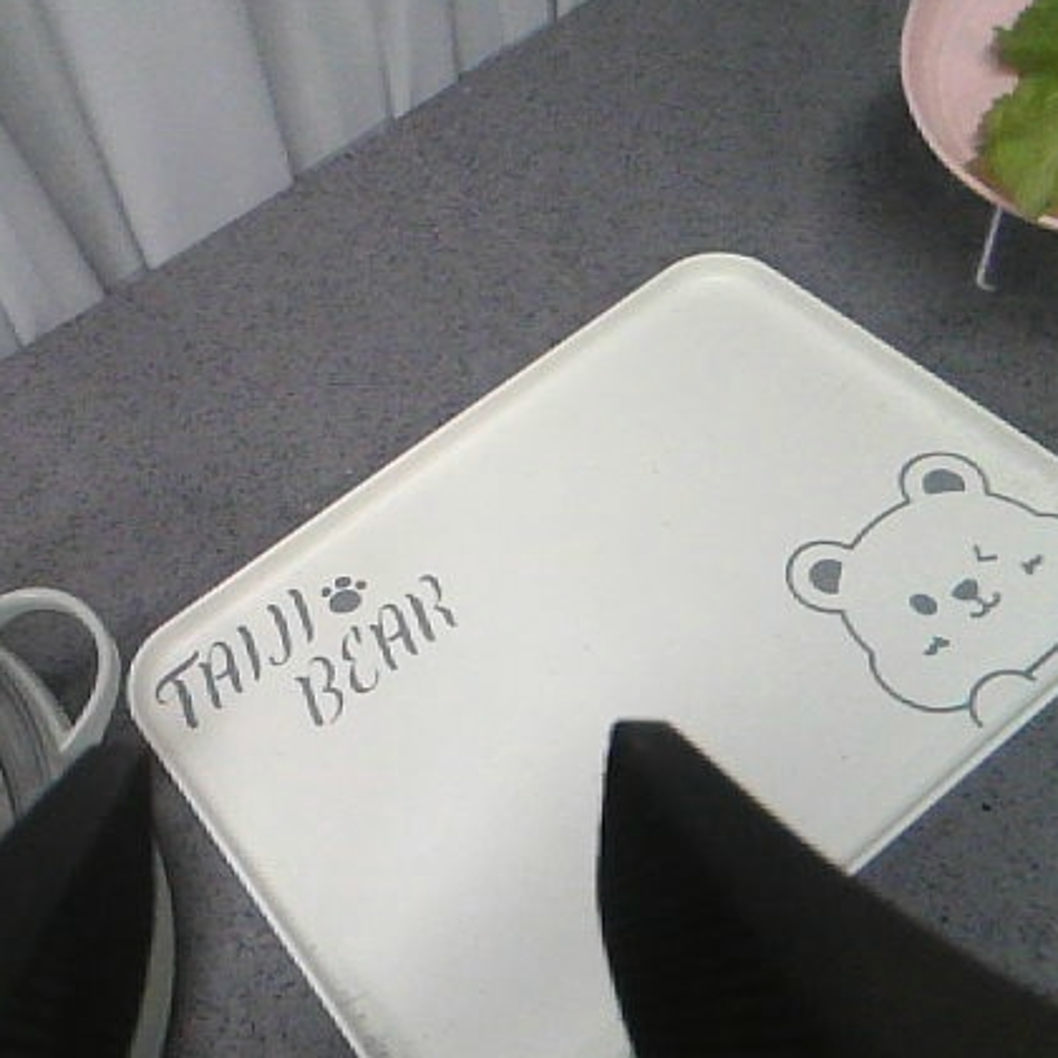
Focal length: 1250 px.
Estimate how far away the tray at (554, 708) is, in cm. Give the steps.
Physical size ≈ 37.7 cm
Edge pixels: (288, 945), (931, 375)
Size in pixels = √((931 - 288)² + (945 - 375)²) = 859 px
Depth = focal length × physical size / size in pixels = 1250 × 37.7 / 859 = 54.9 cm
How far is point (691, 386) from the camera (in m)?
0.604
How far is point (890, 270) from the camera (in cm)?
62.5
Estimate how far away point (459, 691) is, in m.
0.537
